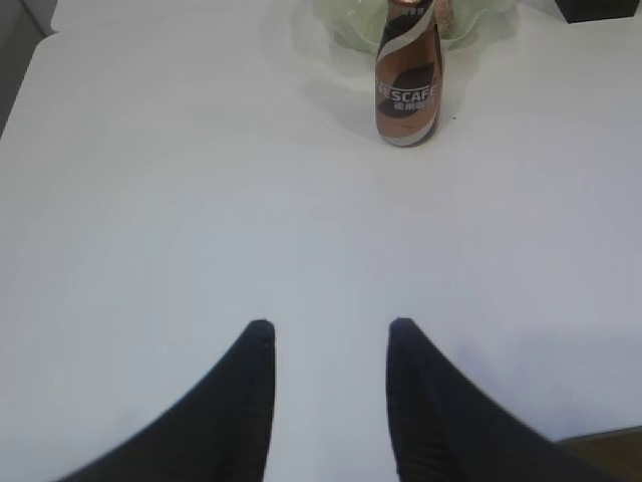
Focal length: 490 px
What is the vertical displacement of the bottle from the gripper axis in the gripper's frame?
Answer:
Up: 46 mm.
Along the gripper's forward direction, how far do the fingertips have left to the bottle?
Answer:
About 306 mm.
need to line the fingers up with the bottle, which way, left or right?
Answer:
Right.
